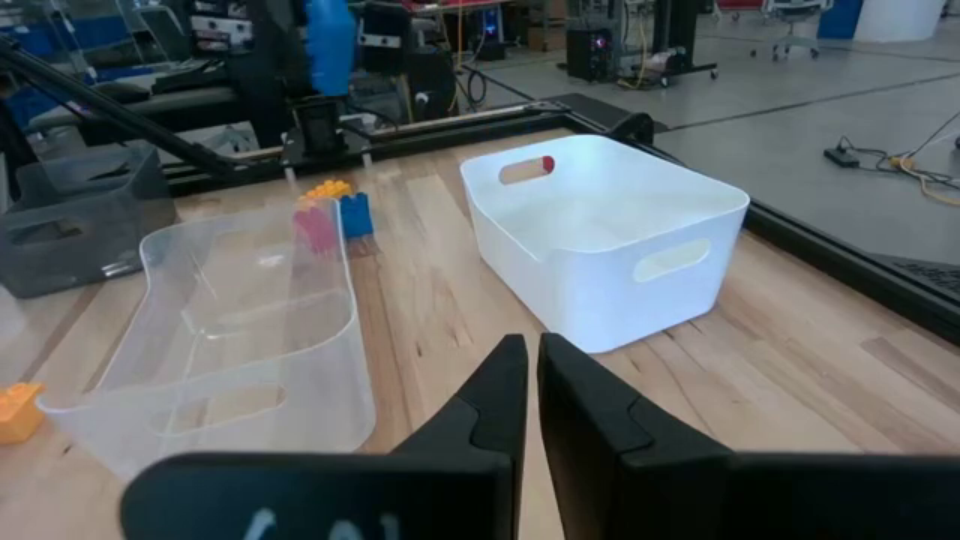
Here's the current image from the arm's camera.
- Hey, is the yellow block at column 21, row 417 within 6.4 inches of your fingertips right now? (Y/N)
- N
- In the direction the gripper is pointing, how far off is the blue block at column 354, row 204, in inches? Roughly is fine. Reply in plain English.
- The remaining forward travel before the fingers are even with the blue block at column 354, row 204 is 16 inches.
- What's the left-right separation from the fingertips to the blue block at column 354, row 204, in inches? Roughly is fine. Reply in plain English.
- To be in line with the blue block at column 354, row 204, the fingertips should slide 6 inches left.
